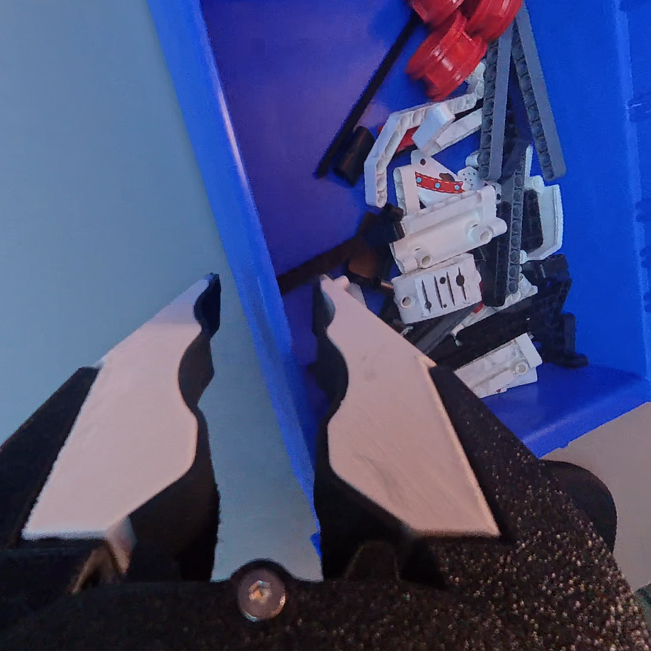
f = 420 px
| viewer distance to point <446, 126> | 0.206 meters. |
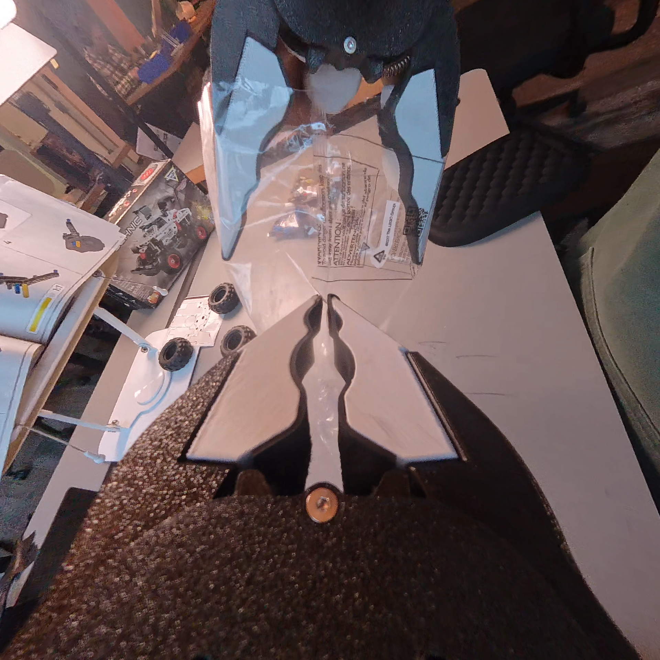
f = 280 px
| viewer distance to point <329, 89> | 0.151 meters. |
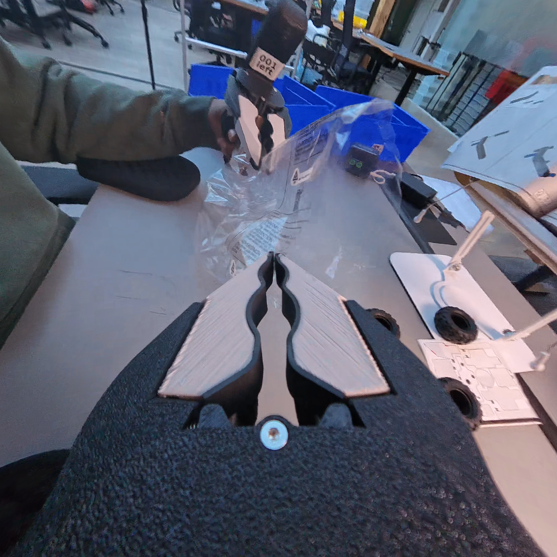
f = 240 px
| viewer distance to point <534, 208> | 0.260 meters. |
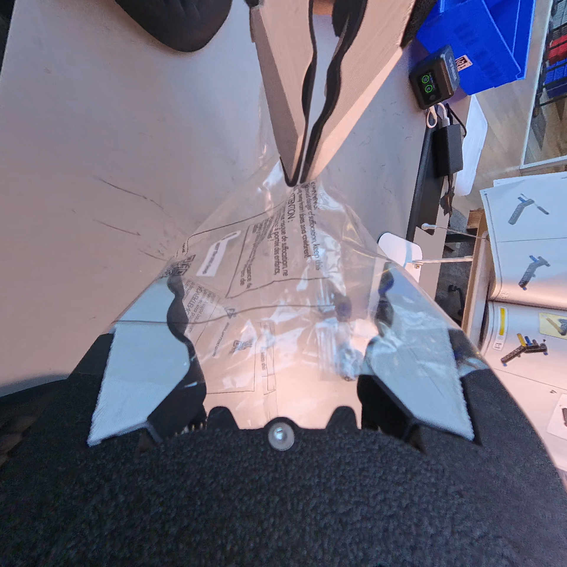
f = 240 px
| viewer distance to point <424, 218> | 0.543 meters. |
